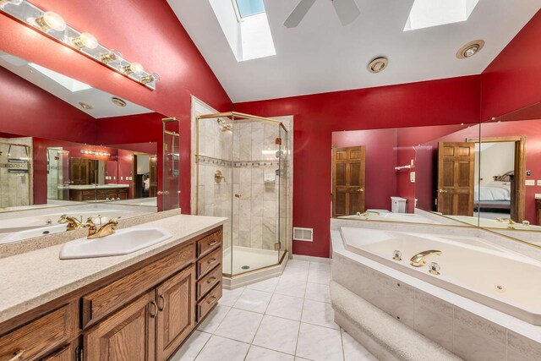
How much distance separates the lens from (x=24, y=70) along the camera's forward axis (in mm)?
1108

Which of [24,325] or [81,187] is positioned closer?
[24,325]

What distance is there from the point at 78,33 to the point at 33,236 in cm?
127

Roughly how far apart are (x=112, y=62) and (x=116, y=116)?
1.27 ft

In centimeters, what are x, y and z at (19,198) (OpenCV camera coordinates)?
(-137, 10, 109)

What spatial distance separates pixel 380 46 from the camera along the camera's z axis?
83.9 inches

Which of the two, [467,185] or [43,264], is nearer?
[43,264]

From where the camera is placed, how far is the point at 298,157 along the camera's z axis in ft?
9.72

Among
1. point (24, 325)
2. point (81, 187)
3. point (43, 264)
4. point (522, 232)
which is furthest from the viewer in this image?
point (522, 232)

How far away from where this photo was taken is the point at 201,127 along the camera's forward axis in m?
2.51

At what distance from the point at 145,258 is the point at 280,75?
8.28 feet

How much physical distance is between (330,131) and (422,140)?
112cm

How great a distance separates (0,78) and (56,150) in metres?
0.42

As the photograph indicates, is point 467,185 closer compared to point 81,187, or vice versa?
point 81,187

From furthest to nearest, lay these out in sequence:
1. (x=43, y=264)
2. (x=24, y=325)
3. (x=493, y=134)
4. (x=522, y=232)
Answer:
(x=493, y=134), (x=522, y=232), (x=43, y=264), (x=24, y=325)

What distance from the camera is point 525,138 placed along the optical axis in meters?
1.83

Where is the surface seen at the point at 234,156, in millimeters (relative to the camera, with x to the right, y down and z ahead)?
(-572, -377, 3186)

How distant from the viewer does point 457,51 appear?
2086 millimetres

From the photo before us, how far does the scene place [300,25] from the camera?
204cm

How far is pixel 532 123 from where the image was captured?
5.76 feet

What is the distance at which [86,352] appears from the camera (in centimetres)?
81

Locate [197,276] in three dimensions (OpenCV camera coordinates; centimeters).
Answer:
(-56, 73, 154)

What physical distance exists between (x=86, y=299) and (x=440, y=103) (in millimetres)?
3550
